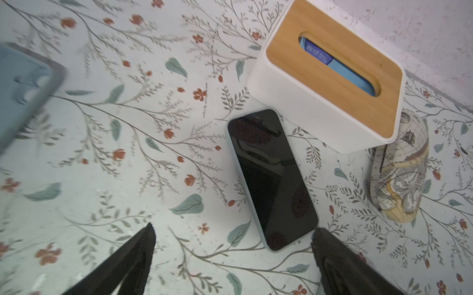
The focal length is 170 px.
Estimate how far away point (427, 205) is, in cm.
25.5
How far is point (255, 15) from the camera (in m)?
0.268
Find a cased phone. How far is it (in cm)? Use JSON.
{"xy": [272, 178], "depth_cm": 19.8}
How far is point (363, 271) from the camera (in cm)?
6.7
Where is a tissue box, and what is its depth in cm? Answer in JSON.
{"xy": [307, 119], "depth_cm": 21.8}
